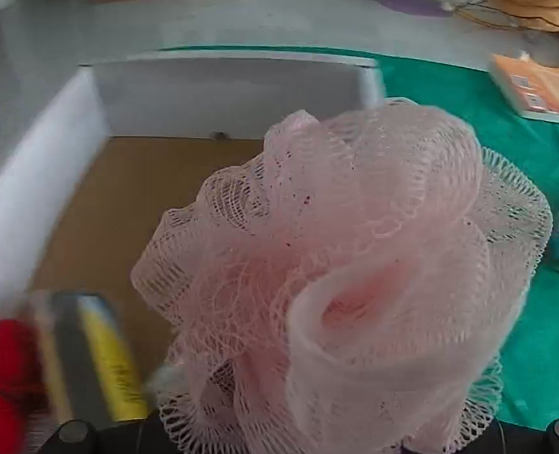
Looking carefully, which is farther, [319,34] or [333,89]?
[319,34]

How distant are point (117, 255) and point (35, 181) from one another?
0.105 metres

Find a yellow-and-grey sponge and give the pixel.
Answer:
[93,357]

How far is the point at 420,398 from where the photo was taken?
6.0 centimetres

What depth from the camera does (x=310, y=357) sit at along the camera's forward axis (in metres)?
0.061

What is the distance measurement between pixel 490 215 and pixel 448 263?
1.7 centimetres

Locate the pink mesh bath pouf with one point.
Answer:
(344, 293)

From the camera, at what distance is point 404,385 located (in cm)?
5.9

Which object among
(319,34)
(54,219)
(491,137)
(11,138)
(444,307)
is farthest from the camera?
(319,34)

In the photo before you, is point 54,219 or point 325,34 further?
point 325,34

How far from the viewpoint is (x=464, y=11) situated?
198.8 centimetres

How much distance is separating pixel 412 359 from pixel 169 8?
2619mm

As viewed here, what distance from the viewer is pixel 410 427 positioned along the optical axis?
0.204 feet

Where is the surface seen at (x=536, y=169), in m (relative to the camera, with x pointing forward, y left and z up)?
(0.415, -0.317, 0.072)

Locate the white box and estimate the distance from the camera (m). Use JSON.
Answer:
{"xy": [9, 222], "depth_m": 0.278}

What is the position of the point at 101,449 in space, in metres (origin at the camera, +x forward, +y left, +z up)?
(0.070, 0.040, -0.047)

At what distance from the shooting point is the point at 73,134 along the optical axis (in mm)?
363

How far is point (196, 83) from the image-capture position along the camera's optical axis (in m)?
0.376

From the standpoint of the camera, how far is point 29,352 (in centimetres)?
22.7
